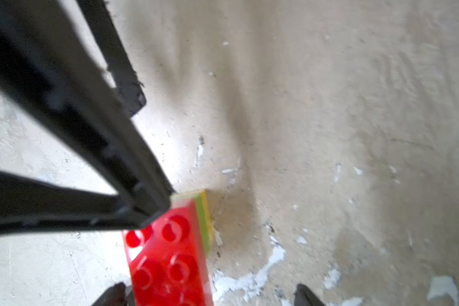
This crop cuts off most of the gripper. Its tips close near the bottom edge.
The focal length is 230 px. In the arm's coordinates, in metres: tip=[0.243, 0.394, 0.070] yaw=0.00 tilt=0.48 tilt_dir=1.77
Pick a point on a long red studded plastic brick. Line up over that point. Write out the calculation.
Long red studded plastic brick: pixel (165, 252)
Going straight down, the gripper lands at: (207, 295)
Offset right in the image ≈ -0.018 m
Offset up in the image ≈ 0.017 m
Image right, in the arm's axes = (cos(yaw), sin(yaw)) = (cos(0.00), sin(0.00)) = (1.000, 0.000)
Image up, in the arm's axes = (-sin(yaw), cos(yaw)) = (0.000, 1.000)
Move = offset right × image right + offset up × image up = -0.018 × (1.000, 0.000) + 0.017 × (0.000, 1.000) = (-0.018, 0.017) m
Goal = tip + move = (0.243, 0.394) + (-0.018, 0.017) = (0.225, 0.411) m
Length of the move = √((-0.018)² + 0.017²) = 0.025 m
Lined up already (within 0.02 m)? 0.025 ≥ 0.02, so no
